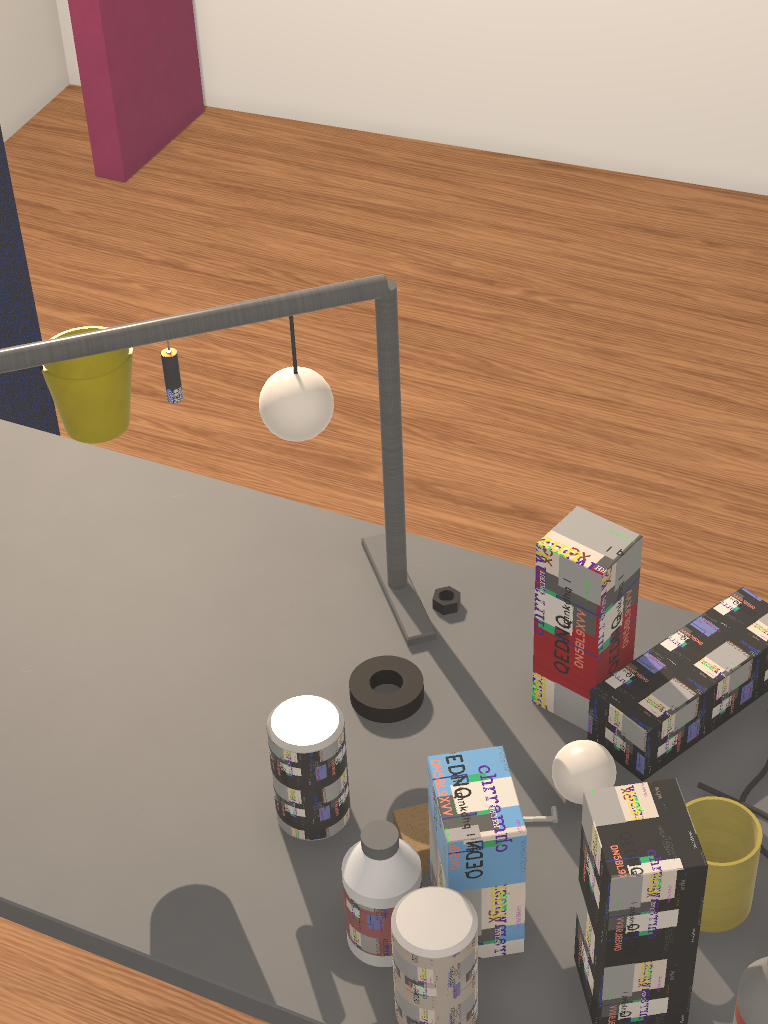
Measure the width of the box at (583, 610) from the image. In meters, please. Leave out the unit. Answer: 0.09
Depth estimate for the hex key at (544, 818), please. In meters, please. Leave out the unit. Answer: 1.56
In this picture, how far from the camera is the box at (583, 610)? In meters, please. Leave out the unit. Answer: 1.55
